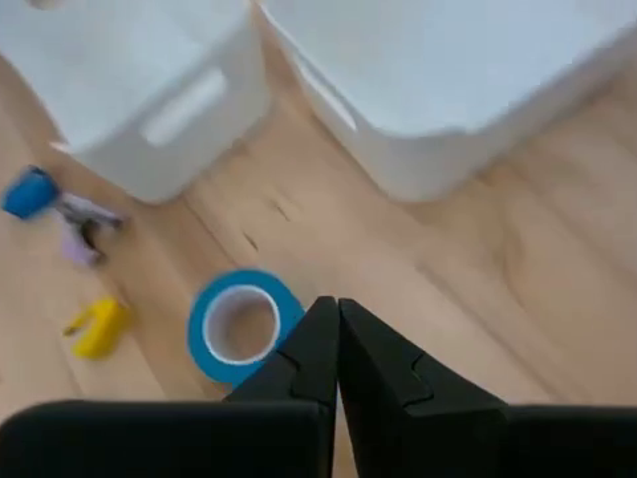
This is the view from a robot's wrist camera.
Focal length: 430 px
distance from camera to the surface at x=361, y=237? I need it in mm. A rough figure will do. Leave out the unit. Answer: 260
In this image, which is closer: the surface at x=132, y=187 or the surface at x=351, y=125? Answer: surface at x=351, y=125
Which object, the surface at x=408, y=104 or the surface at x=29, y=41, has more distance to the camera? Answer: surface at x=29, y=41
